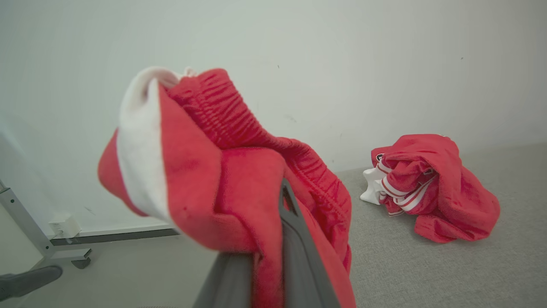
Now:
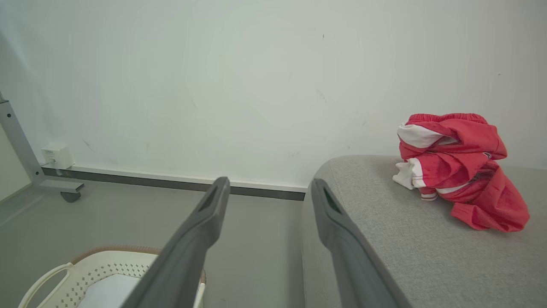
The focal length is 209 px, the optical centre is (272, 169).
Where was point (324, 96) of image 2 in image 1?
[294, 120]
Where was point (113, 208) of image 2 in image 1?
[121, 266]
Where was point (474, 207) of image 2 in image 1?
[435, 220]
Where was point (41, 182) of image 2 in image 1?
[52, 255]
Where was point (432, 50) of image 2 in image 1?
[385, 53]
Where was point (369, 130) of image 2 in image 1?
[346, 141]
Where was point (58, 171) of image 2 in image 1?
[68, 240]
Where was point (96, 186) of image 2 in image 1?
[104, 247]
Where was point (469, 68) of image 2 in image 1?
[427, 59]
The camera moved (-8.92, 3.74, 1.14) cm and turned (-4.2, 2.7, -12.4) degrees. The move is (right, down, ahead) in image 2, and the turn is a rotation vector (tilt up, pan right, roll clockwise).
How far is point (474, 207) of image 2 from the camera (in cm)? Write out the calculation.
Same point in image 1: (435, 220)
Lens distortion: too large to triangulate
Depth ≈ 26.1 cm
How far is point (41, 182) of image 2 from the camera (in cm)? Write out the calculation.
Same point in image 1: (52, 255)
Lens distortion: too large to triangulate
Depth ≈ 73.7 cm
